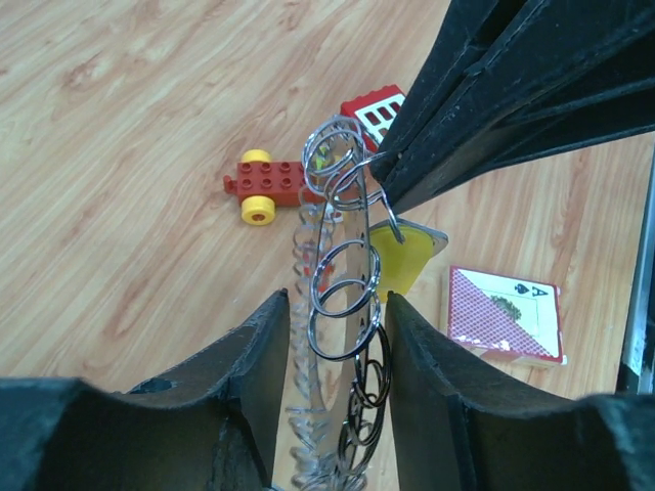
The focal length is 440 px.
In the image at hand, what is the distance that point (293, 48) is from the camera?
48.5 cm

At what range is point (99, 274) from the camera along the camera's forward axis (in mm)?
344

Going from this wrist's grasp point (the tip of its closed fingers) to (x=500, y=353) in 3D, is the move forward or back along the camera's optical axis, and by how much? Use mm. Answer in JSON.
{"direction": "forward", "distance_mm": 177}

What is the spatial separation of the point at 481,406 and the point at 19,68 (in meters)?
0.528

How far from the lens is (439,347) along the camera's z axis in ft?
0.319

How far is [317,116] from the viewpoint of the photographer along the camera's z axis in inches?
17.39

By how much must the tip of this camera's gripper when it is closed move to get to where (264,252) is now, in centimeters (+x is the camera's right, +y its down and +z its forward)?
(-5.5, -1.3, 21.7)

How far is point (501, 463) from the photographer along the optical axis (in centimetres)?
5.1

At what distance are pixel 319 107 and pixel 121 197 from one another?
0.205m

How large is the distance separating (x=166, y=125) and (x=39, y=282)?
0.576 feet

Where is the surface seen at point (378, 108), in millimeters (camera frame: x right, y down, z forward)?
(47, -126, 408)

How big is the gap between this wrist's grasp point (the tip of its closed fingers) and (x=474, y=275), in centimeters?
23.1

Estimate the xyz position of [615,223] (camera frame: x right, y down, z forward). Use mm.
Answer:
(278, -21, 416)

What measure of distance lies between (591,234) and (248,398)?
1.383 ft

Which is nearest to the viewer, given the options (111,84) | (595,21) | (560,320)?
(595,21)

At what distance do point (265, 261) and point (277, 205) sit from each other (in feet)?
0.167

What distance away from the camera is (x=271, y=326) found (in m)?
0.110

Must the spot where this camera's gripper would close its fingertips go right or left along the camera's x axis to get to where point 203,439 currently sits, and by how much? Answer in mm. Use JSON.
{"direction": "left", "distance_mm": 18}

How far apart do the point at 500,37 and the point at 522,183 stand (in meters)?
0.383

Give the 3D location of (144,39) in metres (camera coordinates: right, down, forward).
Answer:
(-0.191, -0.216, 0.469)

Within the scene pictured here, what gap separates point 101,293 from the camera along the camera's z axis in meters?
0.337

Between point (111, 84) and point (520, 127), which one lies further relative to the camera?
point (111, 84)

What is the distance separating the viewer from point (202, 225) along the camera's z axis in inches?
14.67

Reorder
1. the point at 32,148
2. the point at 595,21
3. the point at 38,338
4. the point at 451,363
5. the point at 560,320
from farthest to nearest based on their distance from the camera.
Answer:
the point at 32,148
the point at 560,320
the point at 38,338
the point at 451,363
the point at 595,21

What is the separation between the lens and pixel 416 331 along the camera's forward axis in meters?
0.107

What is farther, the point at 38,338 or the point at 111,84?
the point at 111,84

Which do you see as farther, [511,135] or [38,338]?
[38,338]
